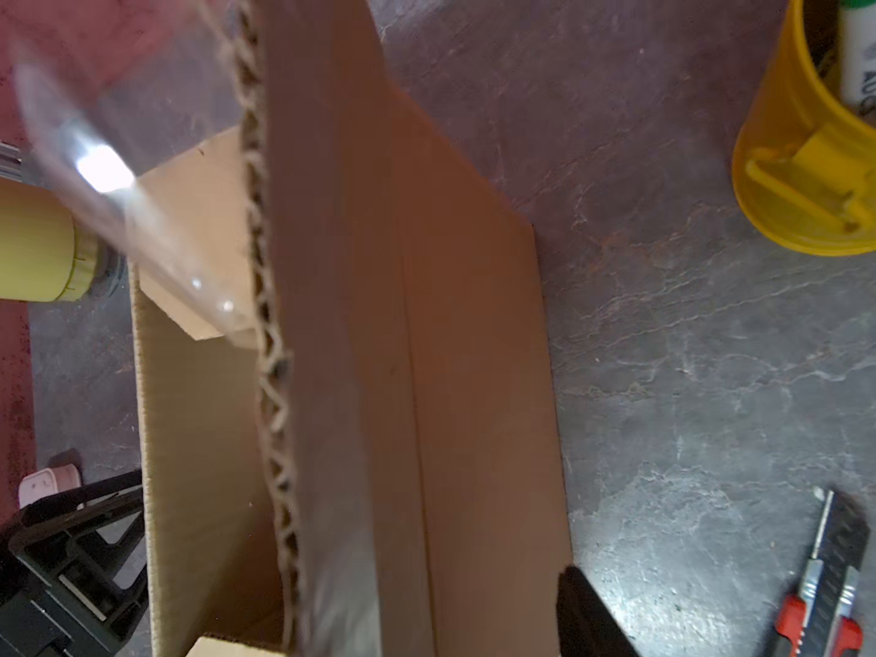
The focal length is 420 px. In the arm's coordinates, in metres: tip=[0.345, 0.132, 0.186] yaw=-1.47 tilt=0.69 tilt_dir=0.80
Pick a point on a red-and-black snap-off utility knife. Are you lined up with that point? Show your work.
Red-and-black snap-off utility knife: at (813, 649)
Spot straight below the gripper: (596, 458)
Gap right in the picture ≈ 0.099 m
Gap up in the picture ≈ -0.076 m
Picture right, in the arm's axes = (cos(yaw), sin(yaw)) = (cos(-1.47), sin(-1.47)) = (0.101, -0.995)
Picture up, in the arm's axes = (-sin(yaw), cos(yaw)) = (0.995, 0.101)
Move = gap right × picture right + gap up × picture up = 0.099 × (0.101, -0.995) + (-0.076) × (0.995, 0.101) = (-0.066, -0.106) m
New position = tip + move = (0.345, 0.132) + (-0.066, -0.106) = (0.279, 0.026) m
Distance to move = √((-0.066)² + (-0.106)²) = 0.125 m
Lined up (within 0.02 m)? 0.125 ≥ 0.02, so no
